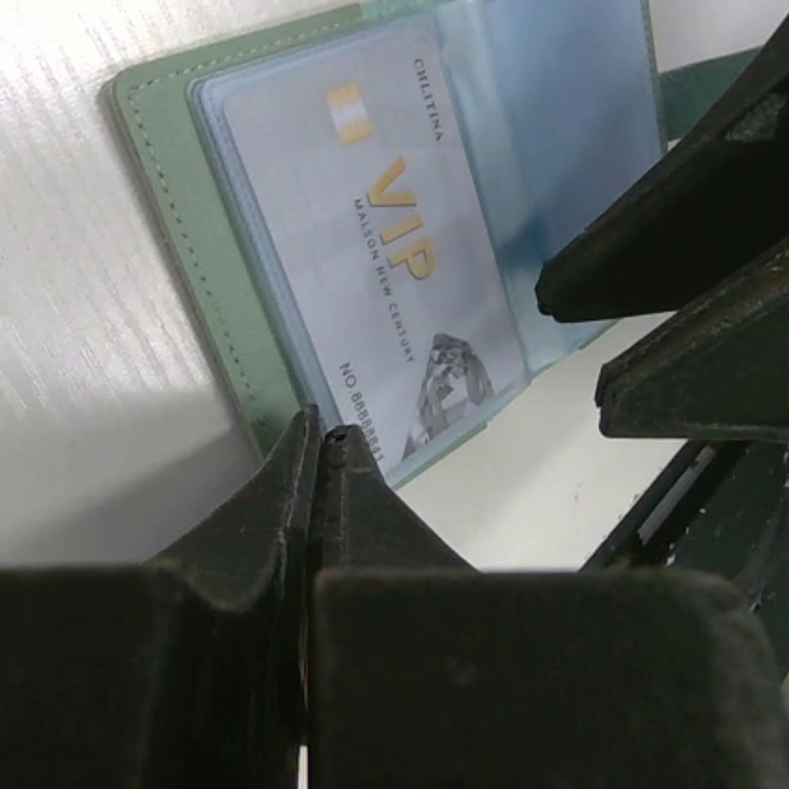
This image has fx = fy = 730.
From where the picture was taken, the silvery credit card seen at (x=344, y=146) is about 15 centimeters away.
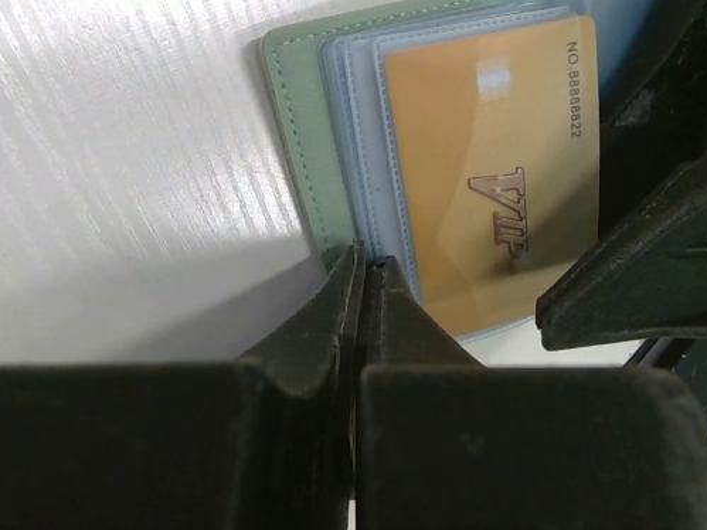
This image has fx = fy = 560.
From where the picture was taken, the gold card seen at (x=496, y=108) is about 14 centimeters away.
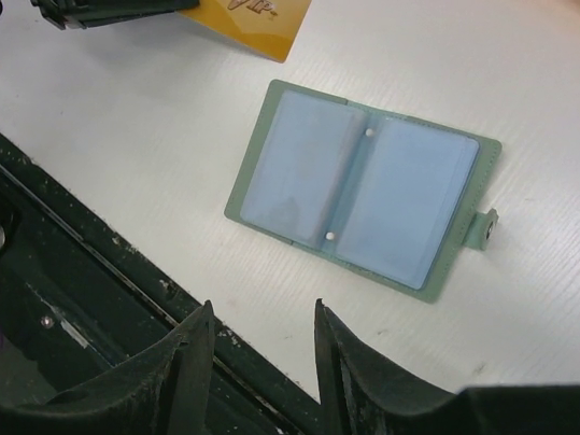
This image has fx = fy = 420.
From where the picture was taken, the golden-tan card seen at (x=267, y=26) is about 30 centimeters away.
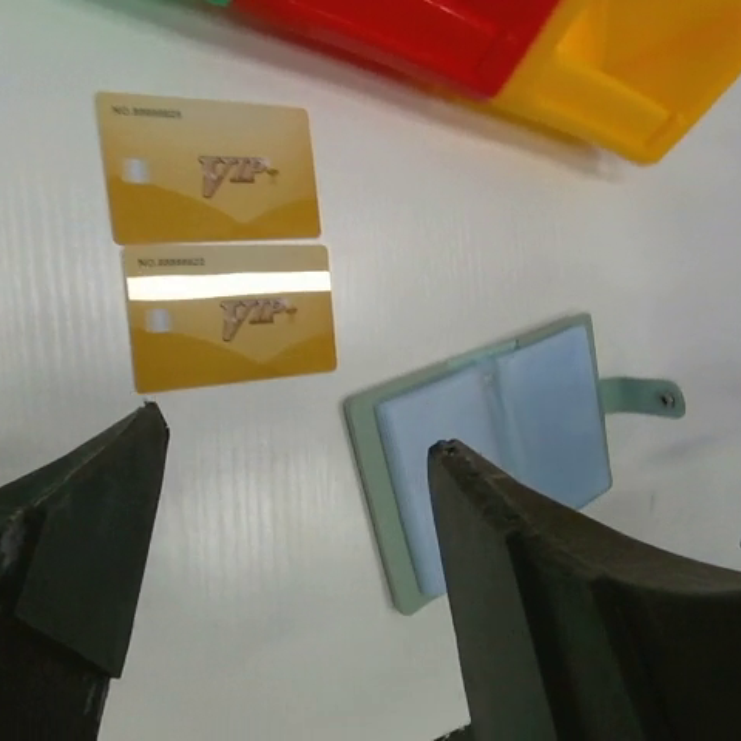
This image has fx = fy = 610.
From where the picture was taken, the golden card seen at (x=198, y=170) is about 23 centimeters away.
